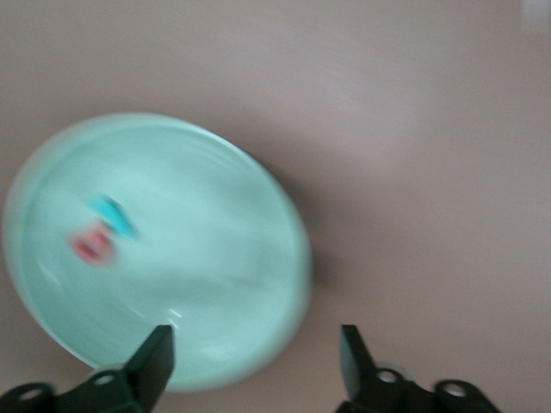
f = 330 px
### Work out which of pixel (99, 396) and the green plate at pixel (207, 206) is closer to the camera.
pixel (99, 396)

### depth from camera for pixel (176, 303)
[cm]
25.8 cm

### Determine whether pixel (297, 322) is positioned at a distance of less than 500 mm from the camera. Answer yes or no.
yes

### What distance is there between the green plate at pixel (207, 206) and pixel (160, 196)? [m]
0.034 m

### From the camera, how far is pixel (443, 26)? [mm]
213 mm

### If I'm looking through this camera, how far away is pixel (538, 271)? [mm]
259 mm

